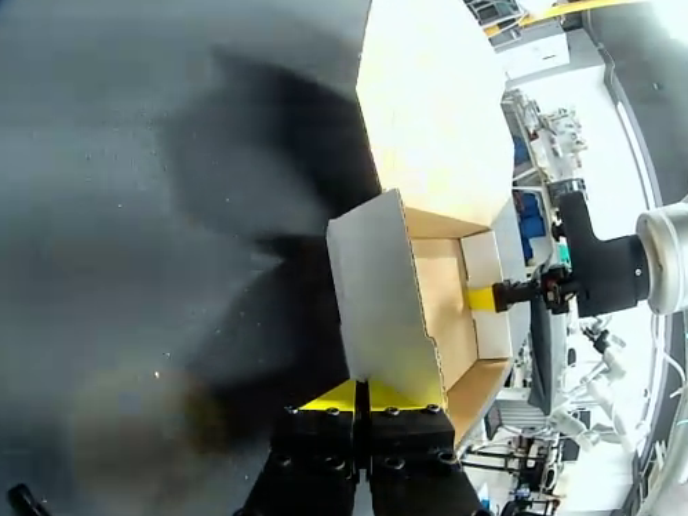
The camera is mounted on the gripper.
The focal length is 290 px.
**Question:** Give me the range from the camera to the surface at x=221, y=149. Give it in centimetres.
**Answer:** Its depth is about 12 centimetres.

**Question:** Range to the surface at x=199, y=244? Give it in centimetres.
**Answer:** Approximately 11 centimetres.

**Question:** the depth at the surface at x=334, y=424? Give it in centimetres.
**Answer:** 7 centimetres or so.

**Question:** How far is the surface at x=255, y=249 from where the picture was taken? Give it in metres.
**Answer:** The camera is 0.13 metres from the surface at x=255, y=249.

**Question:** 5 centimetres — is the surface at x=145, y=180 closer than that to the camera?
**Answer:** no

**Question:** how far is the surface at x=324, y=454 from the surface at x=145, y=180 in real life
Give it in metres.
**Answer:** Roughly 0.11 metres.

